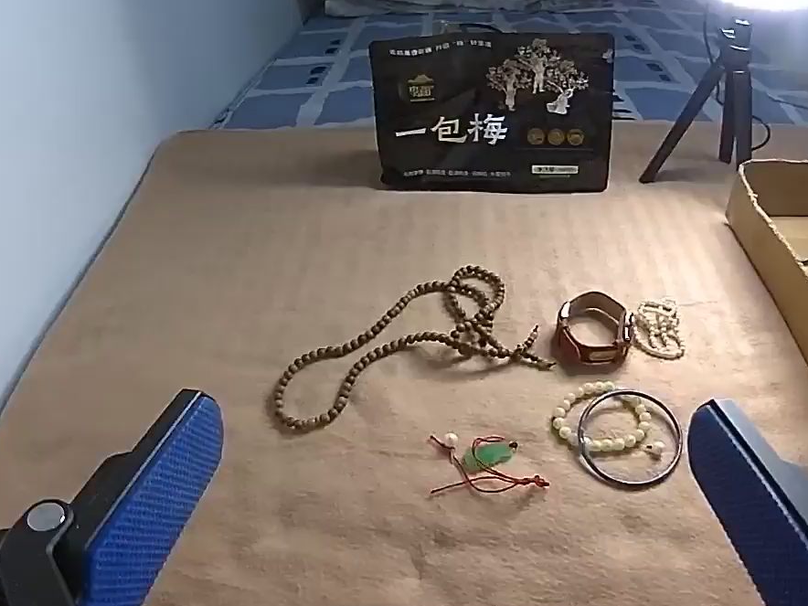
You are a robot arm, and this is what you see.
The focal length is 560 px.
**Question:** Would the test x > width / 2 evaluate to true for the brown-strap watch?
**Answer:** yes

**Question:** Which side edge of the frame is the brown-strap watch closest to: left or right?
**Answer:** right

